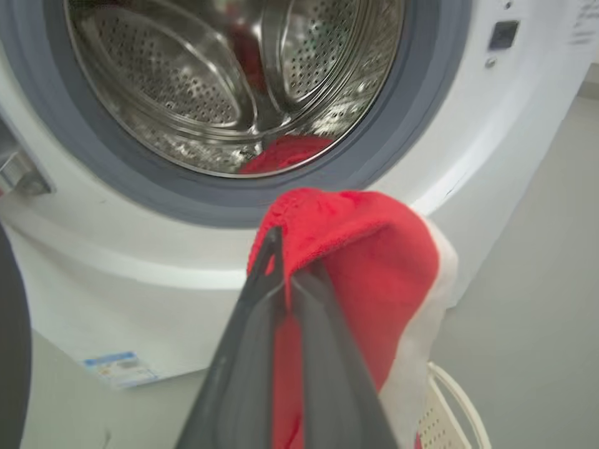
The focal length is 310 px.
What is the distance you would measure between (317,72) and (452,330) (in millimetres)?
571

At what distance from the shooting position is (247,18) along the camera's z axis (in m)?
0.53

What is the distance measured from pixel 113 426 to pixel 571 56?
74.8 cm

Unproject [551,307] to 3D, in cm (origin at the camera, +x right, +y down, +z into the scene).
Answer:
(48.7, 16.1, 58.7)

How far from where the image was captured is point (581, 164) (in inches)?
35.63

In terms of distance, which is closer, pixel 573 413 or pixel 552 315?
pixel 573 413

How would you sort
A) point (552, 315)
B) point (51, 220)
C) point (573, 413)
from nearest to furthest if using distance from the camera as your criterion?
point (51, 220), point (573, 413), point (552, 315)

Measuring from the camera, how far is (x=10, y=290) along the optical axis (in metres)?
0.22

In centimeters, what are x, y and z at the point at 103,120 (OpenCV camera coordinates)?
(-17.4, -9.3, 26.4)

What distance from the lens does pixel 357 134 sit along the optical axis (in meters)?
0.36

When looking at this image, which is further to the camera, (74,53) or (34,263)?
(34,263)

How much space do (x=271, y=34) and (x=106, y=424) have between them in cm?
72.5

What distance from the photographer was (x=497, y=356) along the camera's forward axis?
0.53 metres

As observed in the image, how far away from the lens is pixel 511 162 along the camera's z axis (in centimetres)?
33.4

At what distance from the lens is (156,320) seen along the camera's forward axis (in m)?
0.39

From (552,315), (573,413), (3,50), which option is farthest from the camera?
(552,315)

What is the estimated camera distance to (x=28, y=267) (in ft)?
0.93

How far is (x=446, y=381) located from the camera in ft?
1.20

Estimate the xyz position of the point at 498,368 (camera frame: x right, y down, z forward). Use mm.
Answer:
(334, 243, 516)

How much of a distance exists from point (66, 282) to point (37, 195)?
0.330 ft

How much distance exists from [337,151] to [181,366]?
1.345ft

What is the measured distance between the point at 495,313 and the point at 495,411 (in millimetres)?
184
